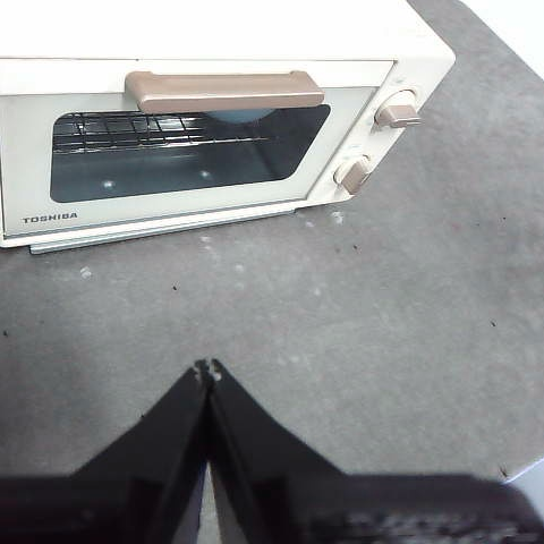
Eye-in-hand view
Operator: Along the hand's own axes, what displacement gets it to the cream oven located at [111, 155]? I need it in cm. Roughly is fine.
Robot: The fingertips need to go 7 centimeters left, 2 centimeters up and 27 centimeters forward.
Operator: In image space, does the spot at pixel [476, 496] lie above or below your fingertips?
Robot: In the image, the spot at pixel [476, 496] is below the fingertips.
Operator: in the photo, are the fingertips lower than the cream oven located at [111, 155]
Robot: Yes.
